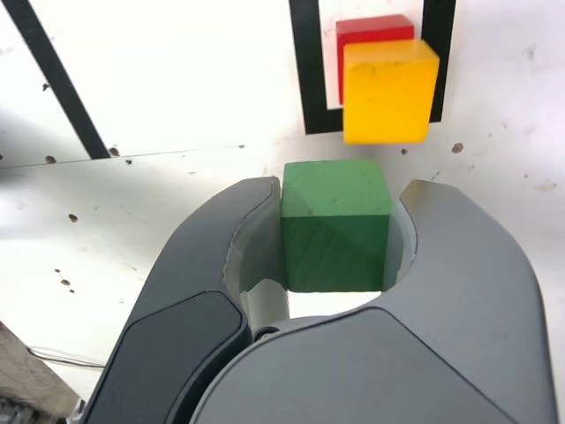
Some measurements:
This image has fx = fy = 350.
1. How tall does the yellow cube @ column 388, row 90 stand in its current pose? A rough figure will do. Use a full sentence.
As it sits, the yellow cube @ column 388, row 90 is 8cm tall.
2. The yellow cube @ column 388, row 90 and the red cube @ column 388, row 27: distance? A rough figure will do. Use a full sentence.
The 3D distance between the yellow cube @ column 388, row 90 and the red cube @ column 388, row 27 comes to 5cm.
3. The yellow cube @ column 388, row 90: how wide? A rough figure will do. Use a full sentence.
The physical width of the yellow cube @ column 388, row 90 comes out to 4cm.
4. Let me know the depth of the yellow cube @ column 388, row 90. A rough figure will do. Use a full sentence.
The distance from the camera to the yellow cube @ column 388, row 90 is 16cm.
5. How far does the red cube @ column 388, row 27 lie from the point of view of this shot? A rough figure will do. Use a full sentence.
The estimated depth of the red cube @ column 388, row 27 from the camera is 18cm.
